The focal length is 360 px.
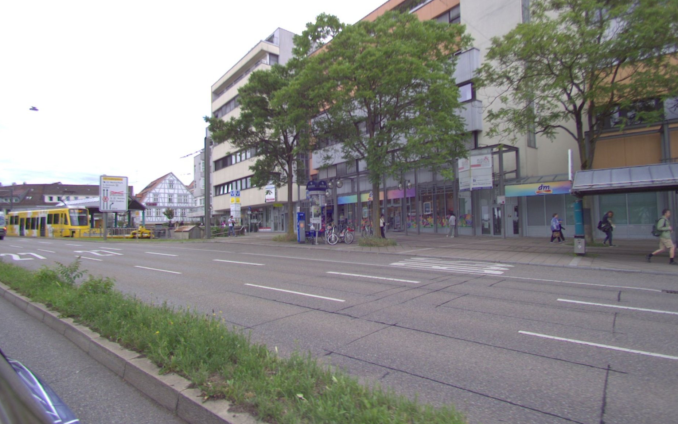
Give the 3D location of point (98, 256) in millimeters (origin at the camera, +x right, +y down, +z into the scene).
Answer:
(-10726, 1933, 15992)

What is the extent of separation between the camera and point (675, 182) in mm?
11717

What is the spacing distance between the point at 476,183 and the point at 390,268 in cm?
1382

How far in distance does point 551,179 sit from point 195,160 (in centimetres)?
6046

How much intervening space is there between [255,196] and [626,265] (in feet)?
127

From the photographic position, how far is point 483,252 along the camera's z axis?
16.1m

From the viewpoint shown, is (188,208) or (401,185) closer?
(401,185)

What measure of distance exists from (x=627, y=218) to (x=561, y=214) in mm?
3192

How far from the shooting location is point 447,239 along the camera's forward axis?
23252 mm

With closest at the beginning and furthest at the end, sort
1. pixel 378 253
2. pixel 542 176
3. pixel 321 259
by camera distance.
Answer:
pixel 321 259 → pixel 378 253 → pixel 542 176

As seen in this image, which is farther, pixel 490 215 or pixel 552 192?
pixel 490 215

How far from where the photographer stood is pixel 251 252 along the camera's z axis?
19.1 metres

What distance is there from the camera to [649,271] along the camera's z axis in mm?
11183

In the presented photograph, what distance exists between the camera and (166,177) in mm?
72387

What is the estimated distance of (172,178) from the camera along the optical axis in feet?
240

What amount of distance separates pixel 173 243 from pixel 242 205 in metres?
22.0

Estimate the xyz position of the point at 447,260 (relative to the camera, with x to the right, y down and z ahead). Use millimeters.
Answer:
(4311, 1855, 14567)

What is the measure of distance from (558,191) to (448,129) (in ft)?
25.7

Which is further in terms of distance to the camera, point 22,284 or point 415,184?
point 415,184

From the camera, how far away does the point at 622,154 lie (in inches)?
846

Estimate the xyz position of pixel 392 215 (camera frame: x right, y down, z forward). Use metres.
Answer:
(4.96, 0.30, 33.77)

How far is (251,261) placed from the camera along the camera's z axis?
568 inches

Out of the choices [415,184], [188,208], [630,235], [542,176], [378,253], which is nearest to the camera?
[378,253]
